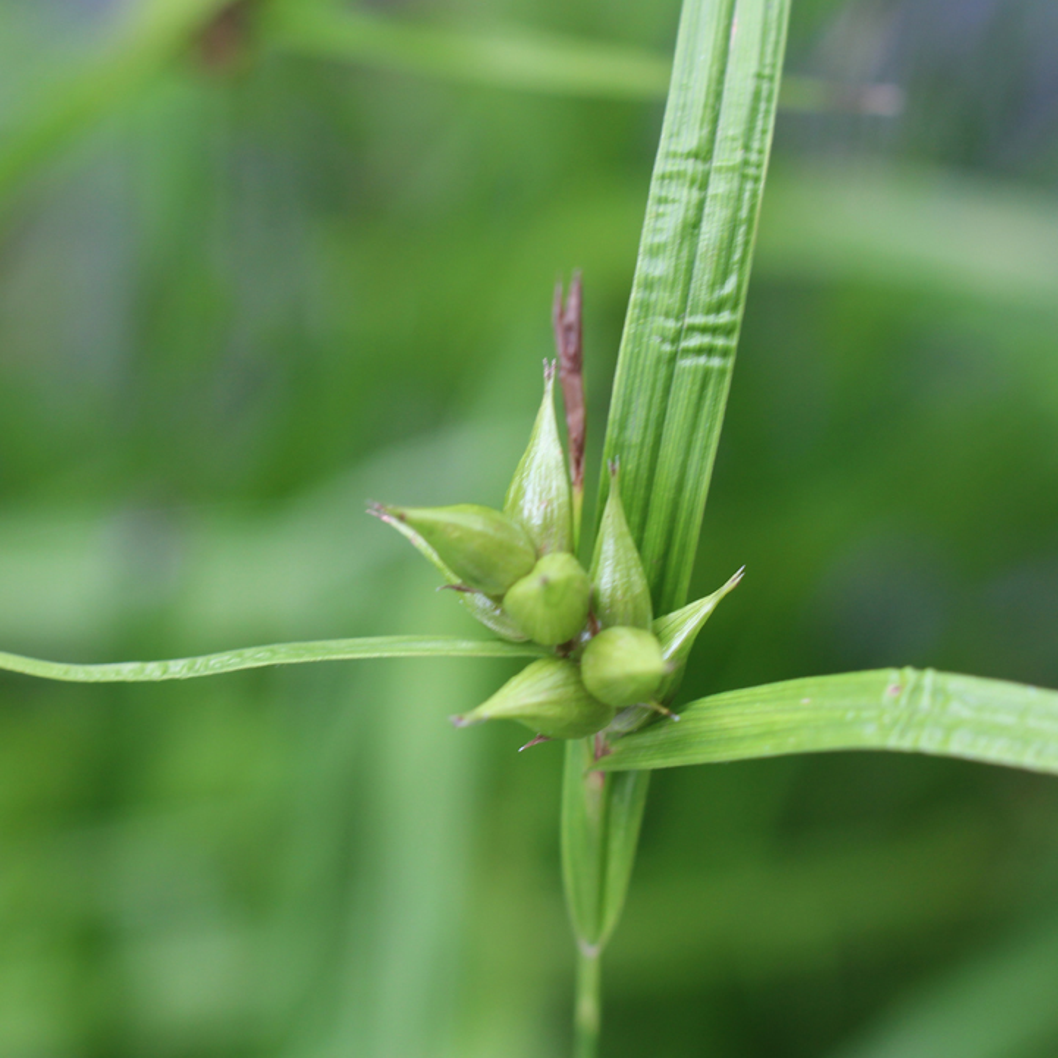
Q1. What's the distance to the pointed green fruit seen at (x=543, y=482) from the camera position (cm)?
A1. Around 9.4 cm.

Q2. Work out how far the pointed green fruit seen at (x=543, y=482) is from the sedge inflorescence seen at (x=559, y=597). (in cm)
A2. Around 0.9 cm.

Q3. Depth of point (x=545, y=619) from the viewer (cm)?
A3. Around 8.9 cm.

Q4. how far apart point (x=545, y=619) and point (x=659, y=498)
(in cm)
A4. Around 1.4 cm.

Q5. distance from camera to the sedge inflorescence (cm)?
A5. Around 8.8 cm.

Q6. What's the camera depth reading for point (x=659, y=498) (cm)?
A6. Around 9.8 cm.

Q7. how far is it point (x=914, y=732) to point (x=644, y=427)
(in cm)
A7. Around 2.7 cm.

Q8. What's the z-distance of point (x=914, y=732) from the camera (cm)?
A8. Around 8.9 cm.

